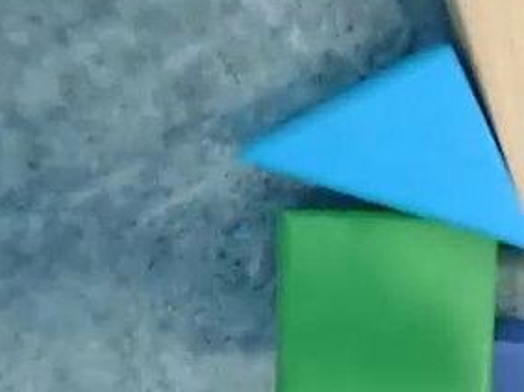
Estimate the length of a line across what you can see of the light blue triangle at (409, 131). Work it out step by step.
True size ≈ 2.5 cm
Edge pixels: (387, 205), (436, 44)
Size in pixels = sqrt((436 - 387)^2 + (205 - 44)^2) = 168 px
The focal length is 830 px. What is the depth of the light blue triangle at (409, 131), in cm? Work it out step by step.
Depth = focal length * true size / size in pixels = 830 * 2.5 / 168 = 12.4 cm
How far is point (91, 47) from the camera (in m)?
0.122
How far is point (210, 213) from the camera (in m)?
0.138
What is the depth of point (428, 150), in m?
0.126
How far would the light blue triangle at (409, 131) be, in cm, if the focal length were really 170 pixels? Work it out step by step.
Depth = focal length * true size / size in pixels = 170 * 2.5 / 168 = 2.5 cm
